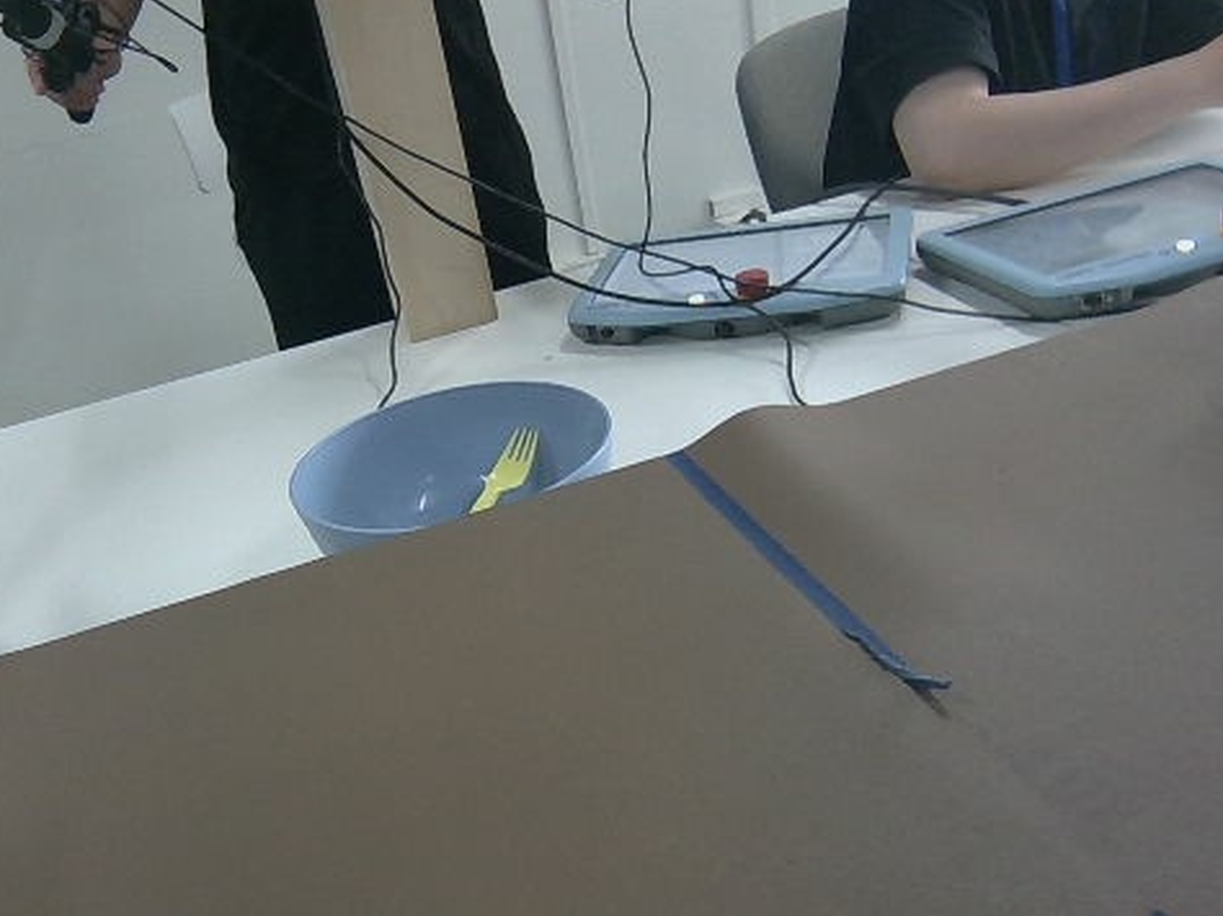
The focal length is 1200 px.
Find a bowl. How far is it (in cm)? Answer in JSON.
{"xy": [401, 470], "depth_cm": 77.9}
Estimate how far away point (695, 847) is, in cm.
39.4
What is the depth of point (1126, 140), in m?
1.164
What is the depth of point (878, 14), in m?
1.298
